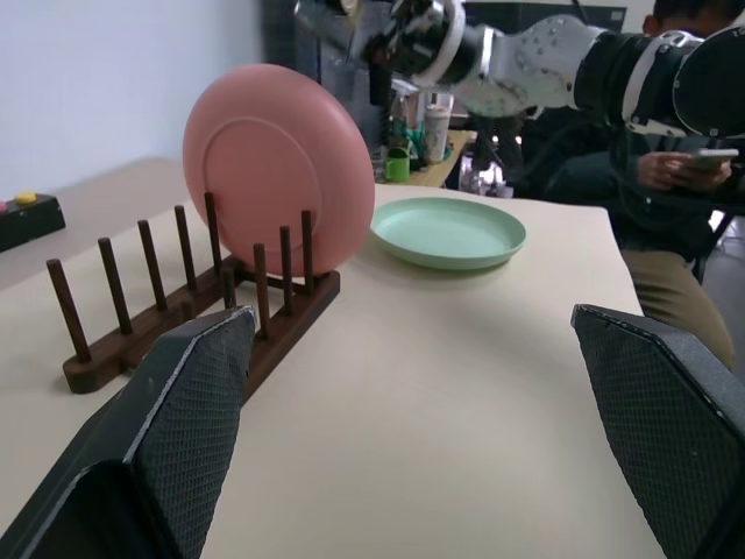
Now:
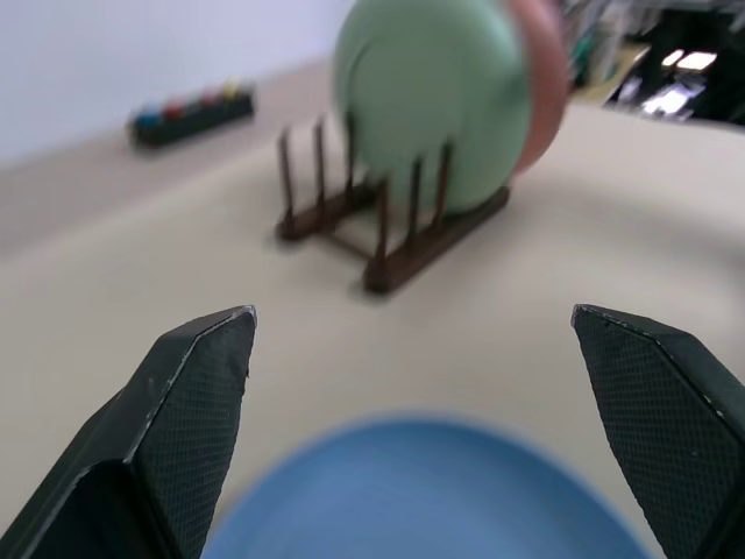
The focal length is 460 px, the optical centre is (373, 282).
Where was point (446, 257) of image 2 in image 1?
[281, 375]
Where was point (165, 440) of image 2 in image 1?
on the gripper
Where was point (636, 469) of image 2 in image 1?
on the gripper
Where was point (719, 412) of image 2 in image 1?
on the gripper
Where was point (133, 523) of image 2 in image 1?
on the gripper
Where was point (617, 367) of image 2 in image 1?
on the gripper
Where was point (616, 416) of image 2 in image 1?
on the gripper
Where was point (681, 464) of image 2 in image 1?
on the gripper
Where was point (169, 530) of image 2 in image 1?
on the gripper
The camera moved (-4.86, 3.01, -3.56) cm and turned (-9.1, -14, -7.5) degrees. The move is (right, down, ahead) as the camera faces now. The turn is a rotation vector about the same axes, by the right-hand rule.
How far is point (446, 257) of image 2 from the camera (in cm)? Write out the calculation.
Same point in image 1: (281, 375)
Lens distortion: small
Corrected for the turn = (281, 375) rotated by (9.1, 14, 7.5) degrees = (389, 294)
Shift in x = 389 - 446 = -57 px
Pixels from centre = 389 - 373 = 16 px
Depth = (focal length · move right - pixels from centre · move ahead) / shift = (460 · (-4.86) - 16 · (-3.56)) / (-57) = (-2235.6 - (-56.96)) / (-57) = -2178.64 / (-57) = 38.2 cm
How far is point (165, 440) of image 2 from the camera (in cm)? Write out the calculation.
Same point in image 1: it moves with the camera, so can't triangulate
Estimated depth ≈ 6.2 cm
